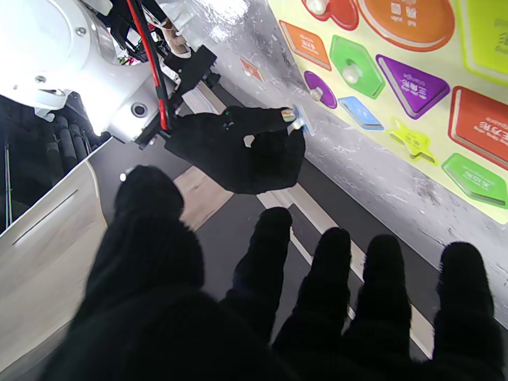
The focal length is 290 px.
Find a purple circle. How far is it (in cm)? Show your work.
Position in the image: (315, 82)
Opposite edges: (305, 71), (336, 107)
Apparent span = sqrt((336 - 305)^2 + (107 - 71)^2) = 48 px
Physical span: about 4.6 cm
Depth = focal length * physical span / apparent span = 290 * 4.6 / 48 = 27.8 cm
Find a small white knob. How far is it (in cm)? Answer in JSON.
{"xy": [350, 72], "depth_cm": 21.7}
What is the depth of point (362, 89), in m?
0.222
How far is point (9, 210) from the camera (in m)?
2.289
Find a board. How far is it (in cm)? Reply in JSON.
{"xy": [461, 78], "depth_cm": 14.3}
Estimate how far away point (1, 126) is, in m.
2.577
